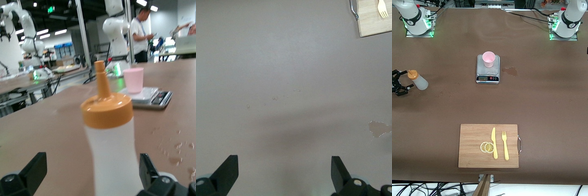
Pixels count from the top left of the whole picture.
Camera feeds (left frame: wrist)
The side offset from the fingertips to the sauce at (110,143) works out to 16 millimeters to the right.
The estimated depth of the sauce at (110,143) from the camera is 155 millimeters.
